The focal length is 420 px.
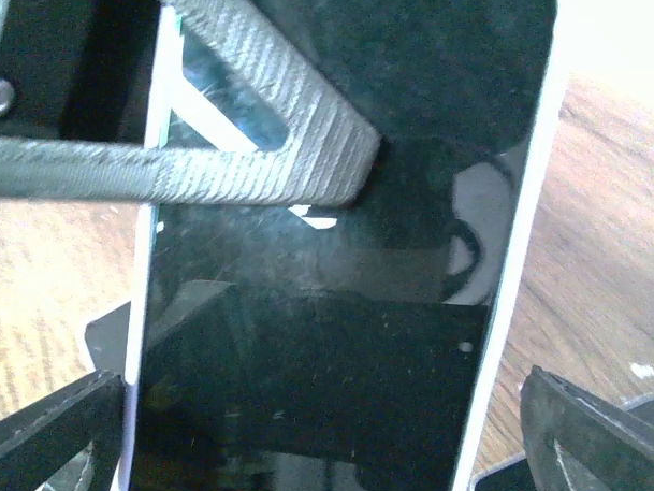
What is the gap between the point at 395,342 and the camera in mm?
84

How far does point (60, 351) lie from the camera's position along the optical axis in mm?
326

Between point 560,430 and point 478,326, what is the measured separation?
0.082 ft

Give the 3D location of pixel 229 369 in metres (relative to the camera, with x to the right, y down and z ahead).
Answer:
(-0.021, 0.026, 0.088)

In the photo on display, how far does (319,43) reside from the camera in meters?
0.075

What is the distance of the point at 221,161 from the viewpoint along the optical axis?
0.233ft

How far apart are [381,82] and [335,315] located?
0.046m

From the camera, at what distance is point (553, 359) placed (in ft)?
0.998

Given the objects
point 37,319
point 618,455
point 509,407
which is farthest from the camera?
point 37,319

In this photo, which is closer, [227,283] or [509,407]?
[227,283]

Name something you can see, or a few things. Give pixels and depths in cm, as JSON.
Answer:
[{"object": "glossy black-screened phone", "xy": [332, 344], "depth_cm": 8.6}]

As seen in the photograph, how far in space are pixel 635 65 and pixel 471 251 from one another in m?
0.552

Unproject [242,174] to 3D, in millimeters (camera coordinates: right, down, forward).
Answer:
(-15, -12, 72)

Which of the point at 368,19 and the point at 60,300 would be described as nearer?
the point at 368,19

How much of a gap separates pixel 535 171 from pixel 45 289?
0.408 metres

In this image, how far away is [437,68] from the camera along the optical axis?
7.6 cm

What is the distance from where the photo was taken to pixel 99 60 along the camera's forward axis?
90mm

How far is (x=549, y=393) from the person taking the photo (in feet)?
0.277
